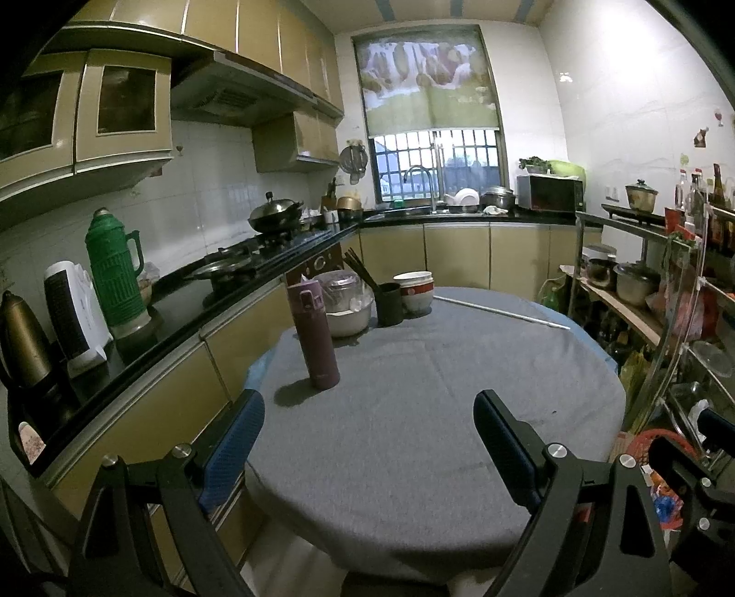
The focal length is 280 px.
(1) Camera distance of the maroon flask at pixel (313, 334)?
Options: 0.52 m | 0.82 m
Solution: 0.52 m
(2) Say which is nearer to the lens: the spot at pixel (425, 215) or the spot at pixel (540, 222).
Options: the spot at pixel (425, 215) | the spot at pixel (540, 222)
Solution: the spot at pixel (540, 222)
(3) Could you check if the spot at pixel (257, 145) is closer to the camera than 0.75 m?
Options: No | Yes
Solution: No
